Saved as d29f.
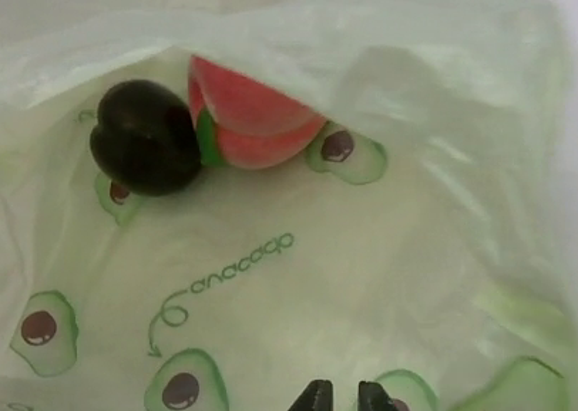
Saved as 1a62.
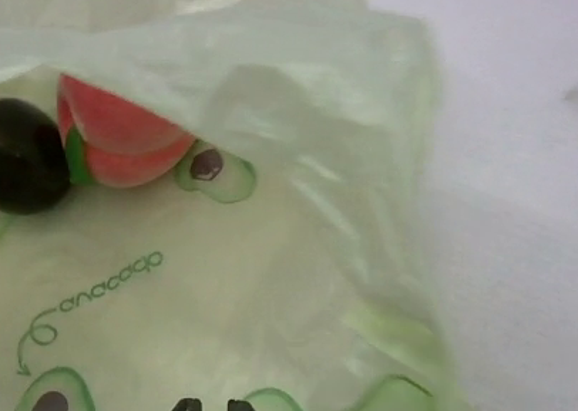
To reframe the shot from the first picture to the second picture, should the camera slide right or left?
right
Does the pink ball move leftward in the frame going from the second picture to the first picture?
no
